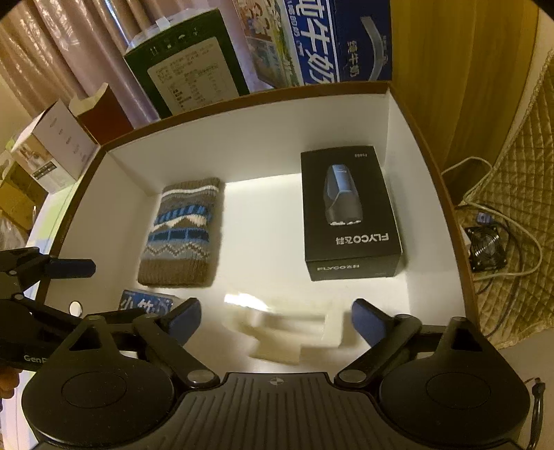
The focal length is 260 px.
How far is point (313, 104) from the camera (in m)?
0.219
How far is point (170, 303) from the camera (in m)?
0.231
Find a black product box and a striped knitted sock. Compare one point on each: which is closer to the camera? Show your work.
Black product box: pixel (350, 232), depth: about 20.7 cm
Striped knitted sock: pixel (176, 257), depth: about 26.0 cm
Compare the depths: 20.7 < 26.0
Answer: black product box
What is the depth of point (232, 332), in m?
0.235
